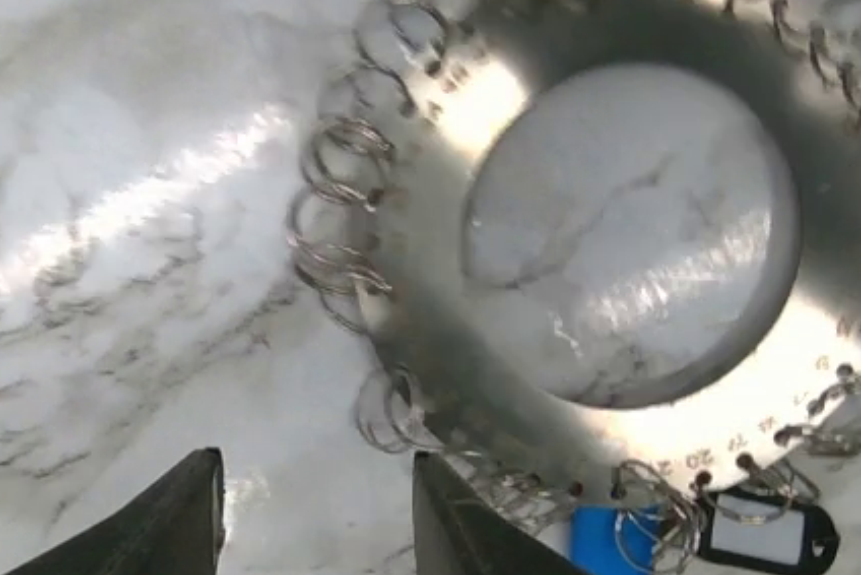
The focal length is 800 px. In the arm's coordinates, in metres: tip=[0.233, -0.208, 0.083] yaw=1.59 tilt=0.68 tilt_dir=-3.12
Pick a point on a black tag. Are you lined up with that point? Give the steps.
Black tag: pixel (797, 545)
Going straight down, the gripper lands at: (326, 389)
Error right in the image ≈ 0.131 m
Error up in the image ≈ -0.045 m
Image right, in the arm's axes = (cos(yaw), sin(yaw)) = (cos(1.59), sin(1.59)) = (-0.019, 1.000)
Image up, in the arm's axes = (-sin(yaw), cos(yaw)) = (-1.000, -0.019)
Move = error right × image right + error up × image up = 0.131 × (-0.019, 1.000) + (-0.045) × (-1.000, -0.019) = (0.043, 0.132) m
Target = tip + move = (0.233, -0.208) + (0.043, 0.132) = (0.276, -0.076) m
Length of the move = √(0.043² + 0.132²) = 0.139 m
Lined up (within 0.02 m)? 0.139 ≥ 0.02, so no
